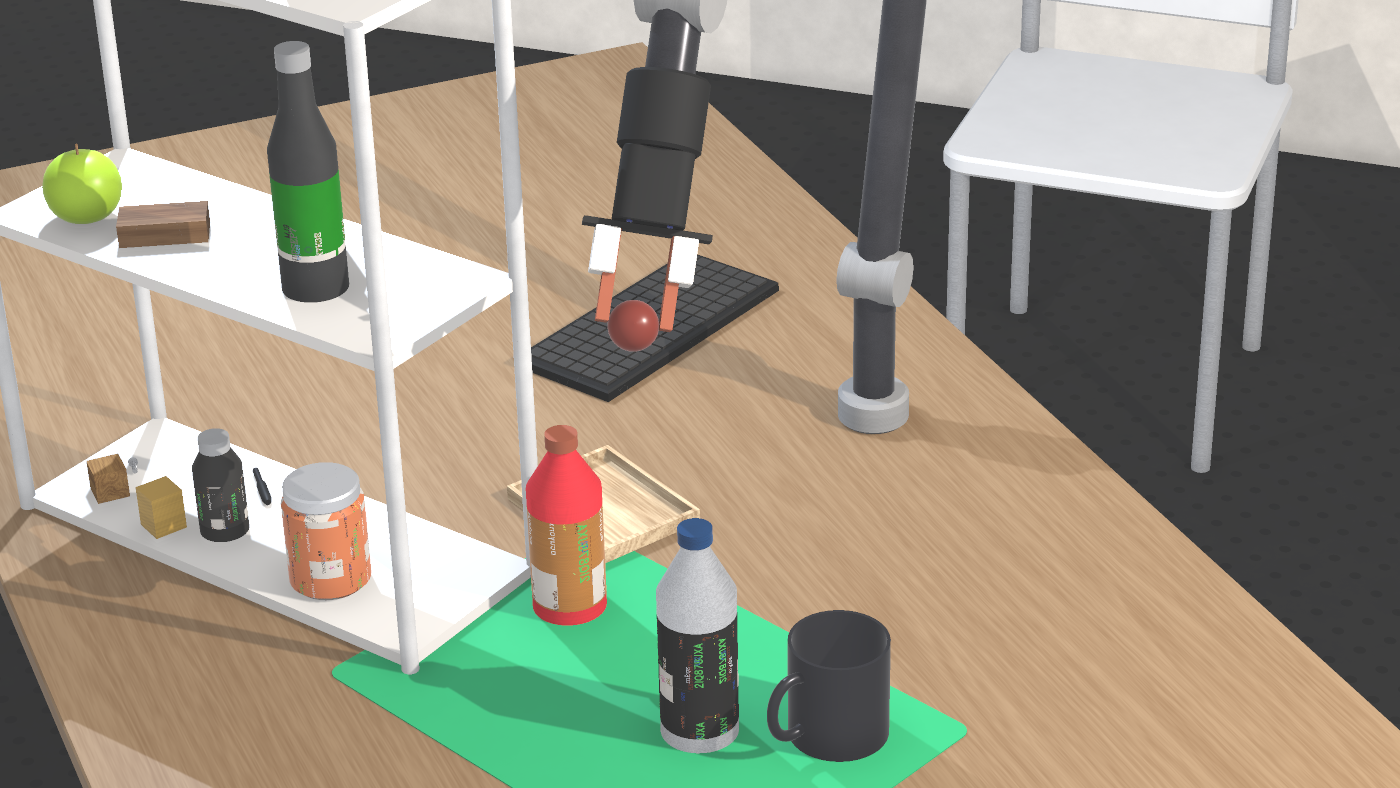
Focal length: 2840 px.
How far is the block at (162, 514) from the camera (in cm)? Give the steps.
Real size: about 5.5 cm
Edge pixels: (157, 479), (165, 535)
Size in the image = sqrt((165 - 157)^2 + (535 - 479)^2) = 57 px
Distance = focal length * real size / size in the image = 2840 * 5.5 / 57 = 274.0 cm
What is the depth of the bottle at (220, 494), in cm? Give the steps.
Real size: about 11.3 cm
Edge pixels: (212, 429), (226, 541)
Size in the image = sqrt((226 - 212)^2 + (541 - 429)^2) = 113 px
Distance = focal length * real size / size in the image = 2840 * 11.3 / 113 = 284.0 cm
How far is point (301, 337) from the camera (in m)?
2.46
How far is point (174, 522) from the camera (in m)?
2.76
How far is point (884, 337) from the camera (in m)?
2.87
